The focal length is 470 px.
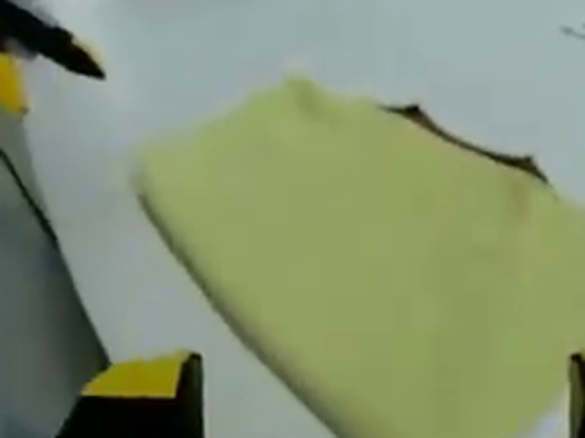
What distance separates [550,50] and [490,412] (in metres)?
0.418

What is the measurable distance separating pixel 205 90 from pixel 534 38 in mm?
388

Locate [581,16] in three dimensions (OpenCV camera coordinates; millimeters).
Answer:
(369, -259, 488)

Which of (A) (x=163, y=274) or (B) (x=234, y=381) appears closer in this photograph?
(B) (x=234, y=381)

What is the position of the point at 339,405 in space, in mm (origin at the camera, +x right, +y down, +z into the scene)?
(20, 96, 229)

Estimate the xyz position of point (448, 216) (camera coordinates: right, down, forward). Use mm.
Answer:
(102, 0, 300)

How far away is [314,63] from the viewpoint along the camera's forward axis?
518 mm

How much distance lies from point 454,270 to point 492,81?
245mm

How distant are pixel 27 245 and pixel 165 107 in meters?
0.221

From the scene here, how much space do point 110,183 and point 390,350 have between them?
31.4 centimetres

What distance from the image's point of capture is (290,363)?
0.254 meters

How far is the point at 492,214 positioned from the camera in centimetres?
29.1

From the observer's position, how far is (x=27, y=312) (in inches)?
13.42

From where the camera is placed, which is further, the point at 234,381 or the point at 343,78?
the point at 343,78

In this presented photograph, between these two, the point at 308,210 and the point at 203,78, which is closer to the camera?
the point at 308,210

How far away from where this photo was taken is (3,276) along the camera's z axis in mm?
375

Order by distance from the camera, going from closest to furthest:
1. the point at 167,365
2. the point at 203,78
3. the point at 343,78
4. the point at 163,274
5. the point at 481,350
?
the point at 167,365 → the point at 481,350 → the point at 163,274 → the point at 343,78 → the point at 203,78

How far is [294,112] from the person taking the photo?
0.434 m

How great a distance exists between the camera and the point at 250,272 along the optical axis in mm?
305

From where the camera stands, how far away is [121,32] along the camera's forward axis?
77.8 cm

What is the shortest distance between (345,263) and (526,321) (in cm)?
11.5

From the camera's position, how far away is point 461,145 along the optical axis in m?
0.354

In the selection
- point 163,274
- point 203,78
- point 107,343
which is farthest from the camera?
point 203,78
